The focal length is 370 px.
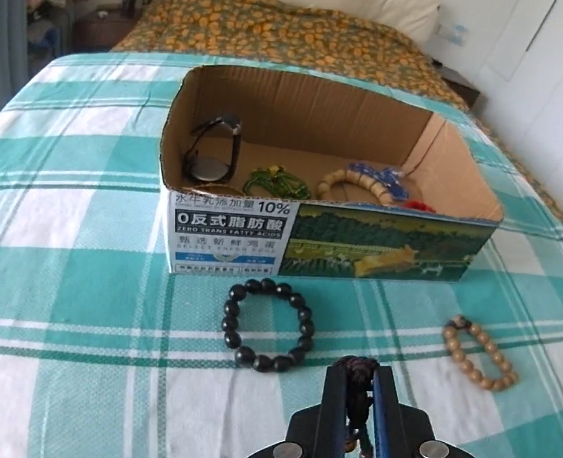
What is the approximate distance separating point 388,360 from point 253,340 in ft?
0.34

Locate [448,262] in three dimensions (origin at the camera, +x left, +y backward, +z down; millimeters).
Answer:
(-149, -312, 28)

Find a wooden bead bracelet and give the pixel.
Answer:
(481, 346)

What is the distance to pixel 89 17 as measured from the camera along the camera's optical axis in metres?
1.80

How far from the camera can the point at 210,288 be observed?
27.9 cm

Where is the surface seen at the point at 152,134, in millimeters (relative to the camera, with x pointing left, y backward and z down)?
(156, -416, -114)

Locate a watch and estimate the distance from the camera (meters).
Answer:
[211, 161], 0.364 meters

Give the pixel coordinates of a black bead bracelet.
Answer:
(267, 325)

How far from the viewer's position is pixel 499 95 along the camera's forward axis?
2.31 meters

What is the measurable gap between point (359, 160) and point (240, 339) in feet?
0.98

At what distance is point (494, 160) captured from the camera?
601mm

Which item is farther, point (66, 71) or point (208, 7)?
point (208, 7)

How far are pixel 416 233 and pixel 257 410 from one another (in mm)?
176

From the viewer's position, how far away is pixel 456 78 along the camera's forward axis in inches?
93.37

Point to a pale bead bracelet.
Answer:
[355,179]

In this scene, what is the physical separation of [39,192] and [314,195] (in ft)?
0.93

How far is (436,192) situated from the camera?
405mm

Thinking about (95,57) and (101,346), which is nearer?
(101,346)

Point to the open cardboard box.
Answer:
(335, 245)

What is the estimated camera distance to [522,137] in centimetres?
210.0

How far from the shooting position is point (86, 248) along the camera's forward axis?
0.28 metres

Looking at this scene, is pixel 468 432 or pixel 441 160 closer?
pixel 468 432
